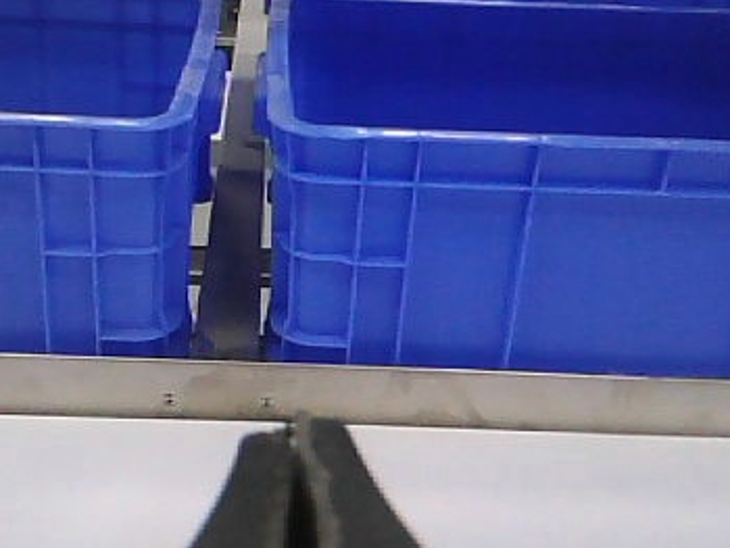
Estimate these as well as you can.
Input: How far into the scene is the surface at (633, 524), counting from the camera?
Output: 20.8 inches or so.
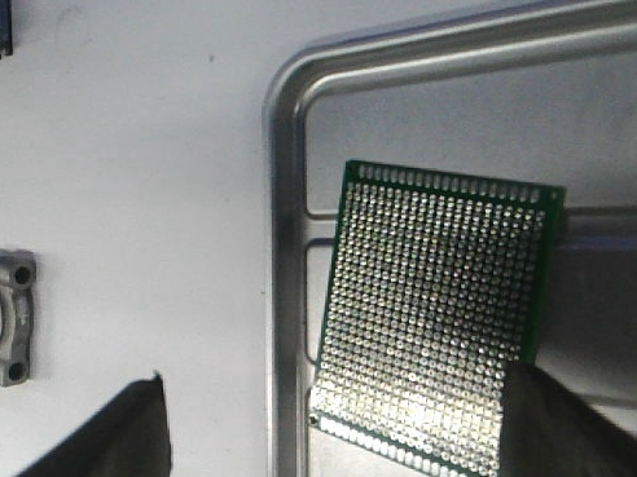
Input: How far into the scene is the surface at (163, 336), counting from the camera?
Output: 9.0 inches or so.
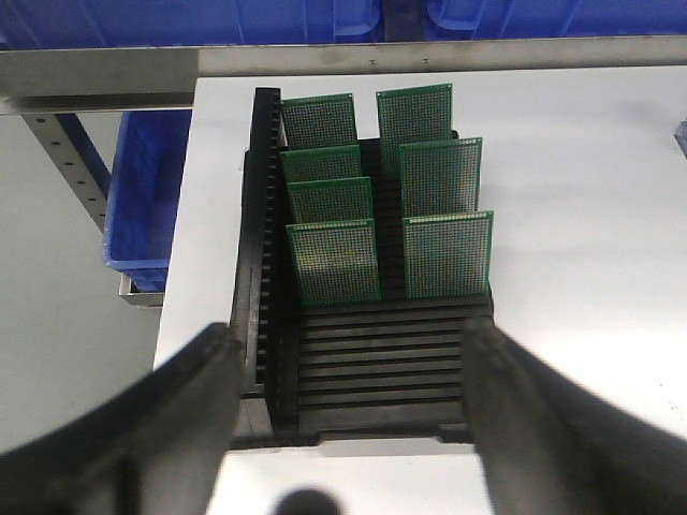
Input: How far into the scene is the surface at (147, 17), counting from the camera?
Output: 20.0 inches or so.
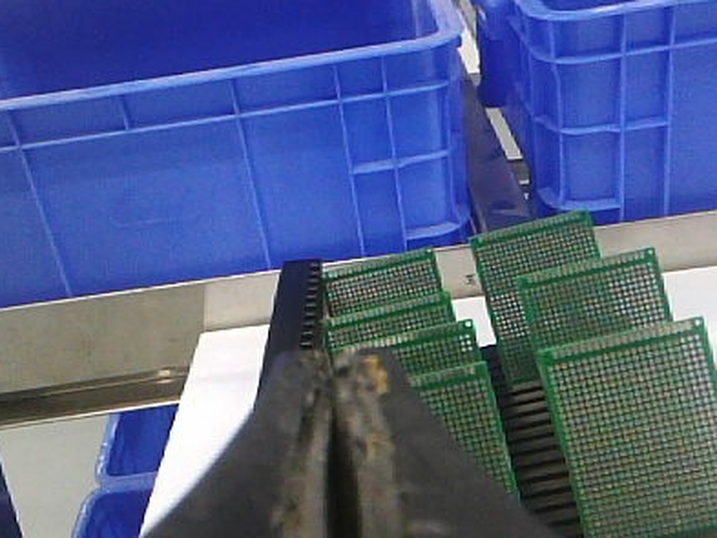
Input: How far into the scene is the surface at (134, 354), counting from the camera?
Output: 24.7 inches or so.
